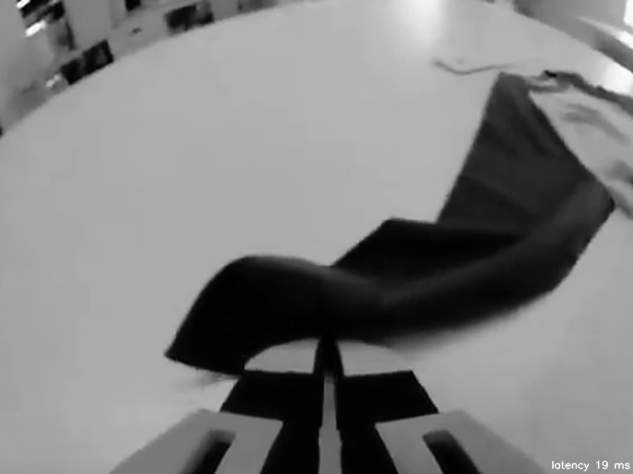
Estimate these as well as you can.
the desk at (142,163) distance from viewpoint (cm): 24.7
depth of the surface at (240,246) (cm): 17.9
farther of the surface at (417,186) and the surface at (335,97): surface at (335,97)
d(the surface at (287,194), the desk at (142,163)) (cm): 15.8
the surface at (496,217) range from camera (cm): 17.0
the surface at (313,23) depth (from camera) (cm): 48.2
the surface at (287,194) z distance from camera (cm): 20.1
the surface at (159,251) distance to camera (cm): 18.1
